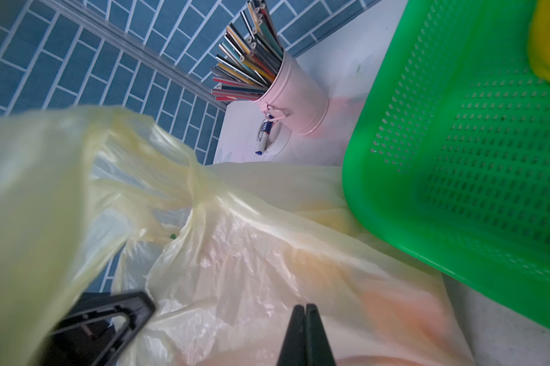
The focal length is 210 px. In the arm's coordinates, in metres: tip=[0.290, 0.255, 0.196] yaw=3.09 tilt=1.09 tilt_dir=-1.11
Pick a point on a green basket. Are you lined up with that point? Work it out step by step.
Green basket: at (471, 162)
Spot straight below the gripper: (421, 303)
Error right in the picture ≈ 0.076 m
Error up in the picture ≈ 0.123 m
Picture right, in the arm's axes = (cos(yaw), sin(yaw)) = (cos(3.09), sin(3.09)) = (-0.999, 0.052)
Picture up, in the arm's axes = (-sin(yaw), cos(yaw)) = (-0.052, -0.999)
Move = error right × picture right + error up × picture up = 0.076 × (-0.999, 0.052) + 0.123 × (-0.052, -0.999) = (-0.082, -0.119) m
Goal = tip + move = (0.290, 0.255) + (-0.082, -0.119) = (0.208, 0.136) m
Distance to move = √((-0.082)² + (-0.119)²) = 0.145 m
Lined up (within 0.02 m)? 0.145 ≥ 0.02, so no
